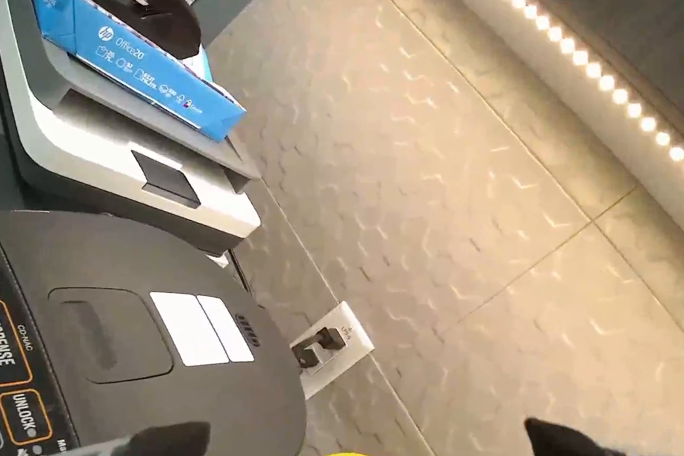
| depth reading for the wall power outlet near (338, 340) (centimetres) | 65.2 |
